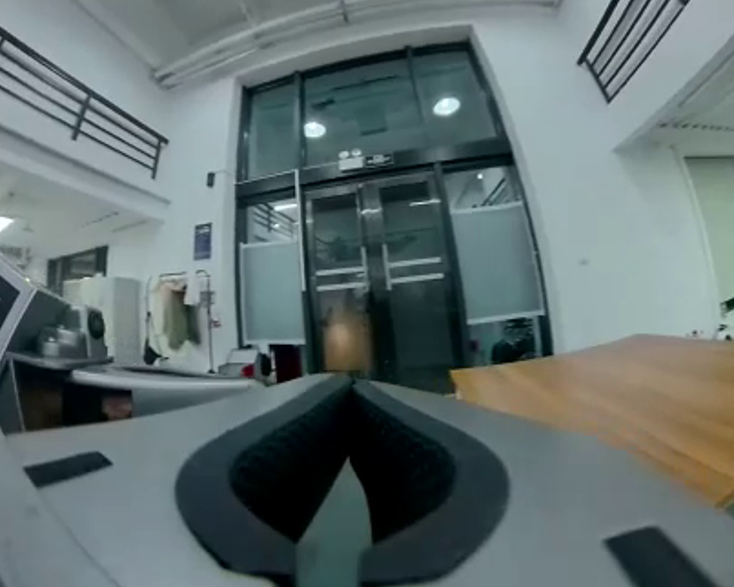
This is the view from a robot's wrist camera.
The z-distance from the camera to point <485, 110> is 269.3 centimetres.
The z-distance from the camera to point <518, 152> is 242.7 centimetres.
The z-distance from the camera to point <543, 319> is 261.4 centimetres.
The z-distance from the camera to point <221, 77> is 288.0 centimetres.
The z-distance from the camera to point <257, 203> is 312.1 centimetres.
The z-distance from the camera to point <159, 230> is 301.0 centimetres.
